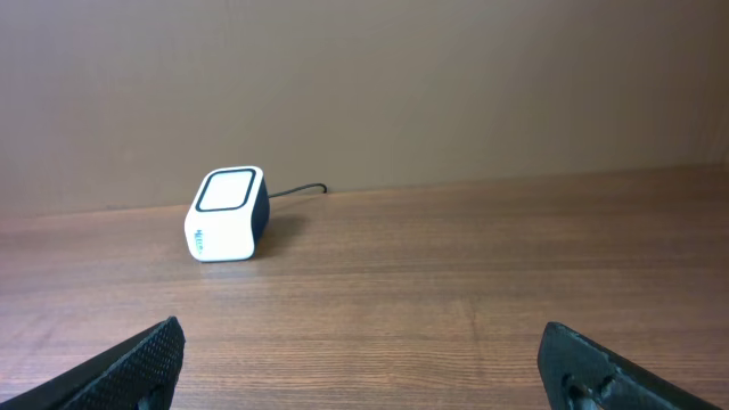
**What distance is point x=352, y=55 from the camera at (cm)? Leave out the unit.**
54.2

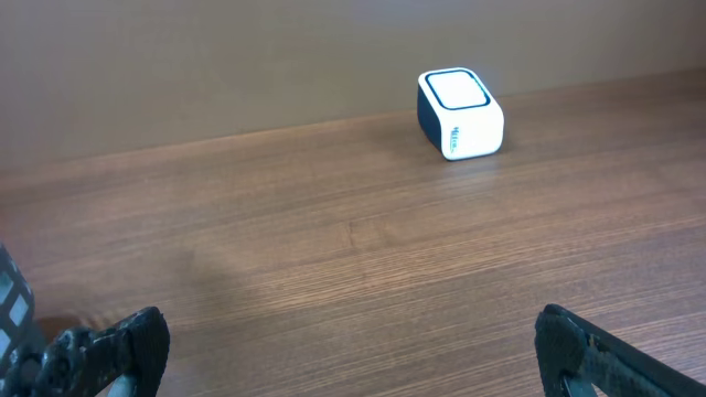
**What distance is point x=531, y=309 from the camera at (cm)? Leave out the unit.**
28.4

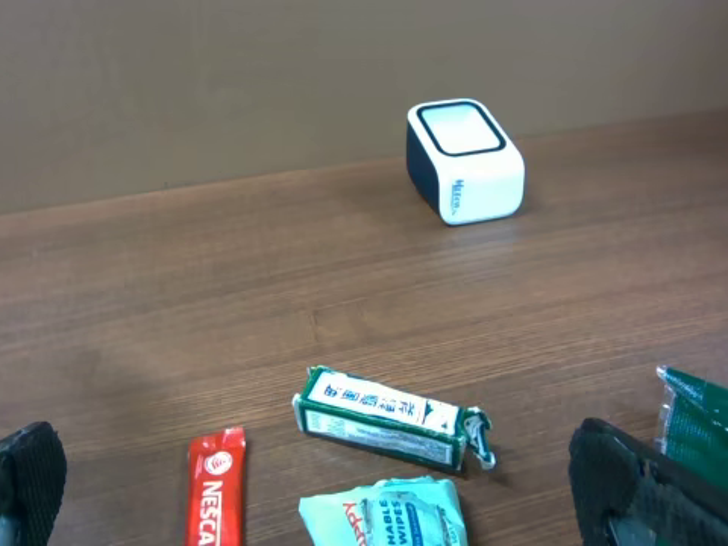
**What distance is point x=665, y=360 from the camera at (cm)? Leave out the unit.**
34.3

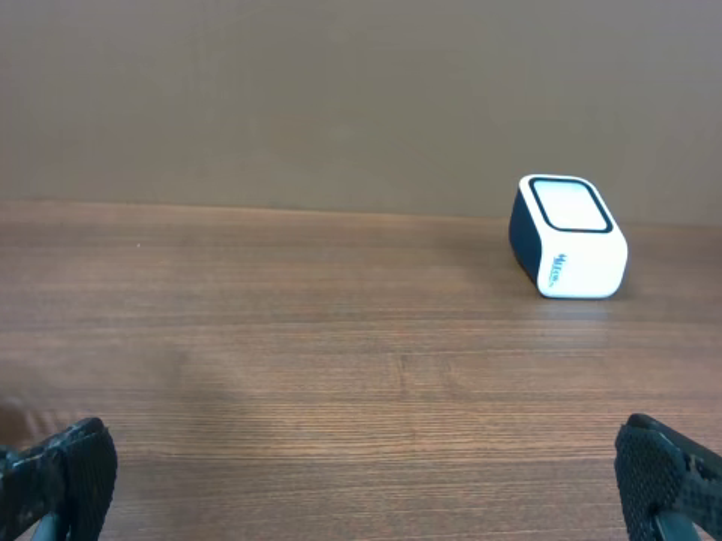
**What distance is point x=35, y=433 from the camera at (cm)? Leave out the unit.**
29.7

